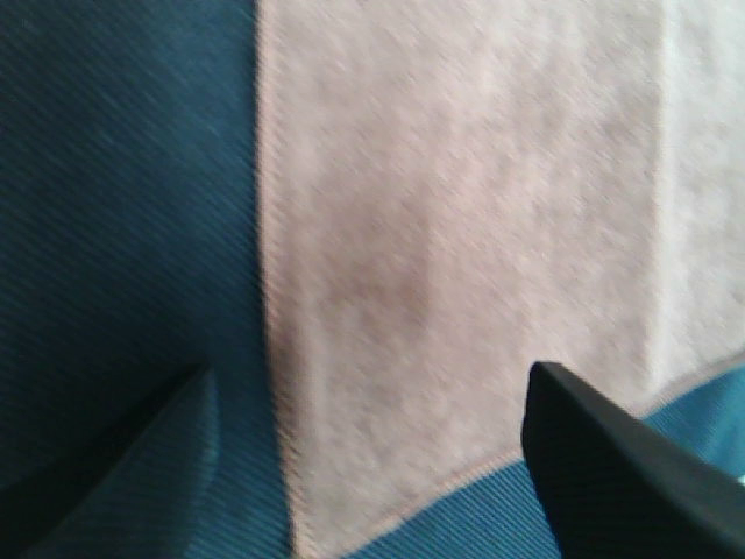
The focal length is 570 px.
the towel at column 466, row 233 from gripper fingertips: 6 centimeters
